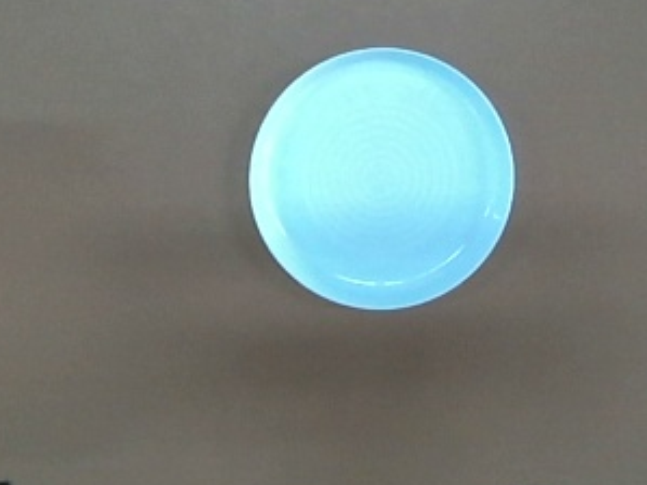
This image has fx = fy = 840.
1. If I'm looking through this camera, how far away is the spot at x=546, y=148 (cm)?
It's roughly 59.4cm from the lens.
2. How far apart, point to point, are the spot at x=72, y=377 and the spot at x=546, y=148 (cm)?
About 38.9cm.
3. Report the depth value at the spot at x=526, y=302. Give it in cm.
It's about 62.0cm away.
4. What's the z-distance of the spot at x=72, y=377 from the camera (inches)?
I'd say 25.0in.
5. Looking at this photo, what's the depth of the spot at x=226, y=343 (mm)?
Roughly 628mm from the viewpoint.
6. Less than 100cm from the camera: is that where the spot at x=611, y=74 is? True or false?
True
